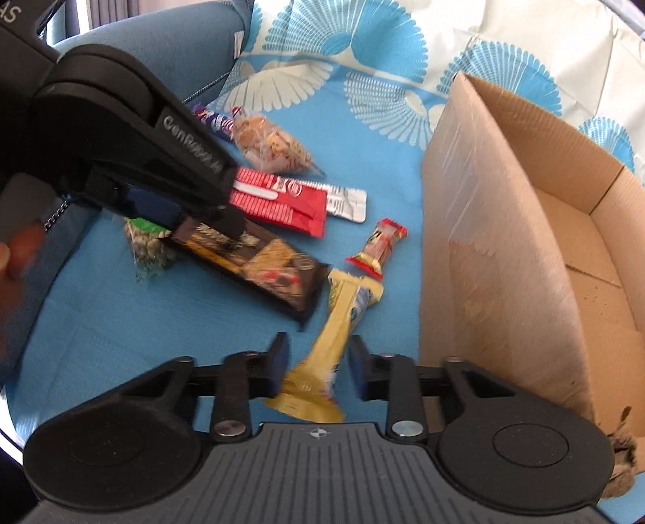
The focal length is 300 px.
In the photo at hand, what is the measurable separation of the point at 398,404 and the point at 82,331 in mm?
224

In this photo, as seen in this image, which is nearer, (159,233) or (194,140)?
(194,140)

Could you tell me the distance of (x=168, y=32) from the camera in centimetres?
25.3

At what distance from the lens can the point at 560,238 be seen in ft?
0.85

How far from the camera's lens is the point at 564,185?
0.954 feet

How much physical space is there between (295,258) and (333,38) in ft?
1.29

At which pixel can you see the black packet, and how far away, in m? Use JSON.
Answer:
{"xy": [258, 265], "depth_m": 0.182}

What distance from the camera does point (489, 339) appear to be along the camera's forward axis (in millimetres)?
111

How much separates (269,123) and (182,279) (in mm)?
165

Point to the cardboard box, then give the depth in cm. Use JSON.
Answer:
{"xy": [503, 250], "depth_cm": 11.5}

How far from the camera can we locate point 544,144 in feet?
0.86

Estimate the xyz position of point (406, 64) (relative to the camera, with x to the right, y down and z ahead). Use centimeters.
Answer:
(14.4, -33.4, 39.3)

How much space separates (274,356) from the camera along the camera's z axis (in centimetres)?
9.8

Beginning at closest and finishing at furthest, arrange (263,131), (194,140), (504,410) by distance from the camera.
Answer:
(504,410)
(194,140)
(263,131)

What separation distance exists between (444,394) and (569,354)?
4.0 cm

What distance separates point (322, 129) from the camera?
14.39 inches

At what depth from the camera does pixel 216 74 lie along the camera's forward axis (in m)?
0.38

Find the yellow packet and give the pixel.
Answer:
[334,343]

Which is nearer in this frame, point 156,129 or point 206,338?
point 156,129

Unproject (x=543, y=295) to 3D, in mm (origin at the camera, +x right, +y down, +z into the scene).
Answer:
(75, 9, 80)
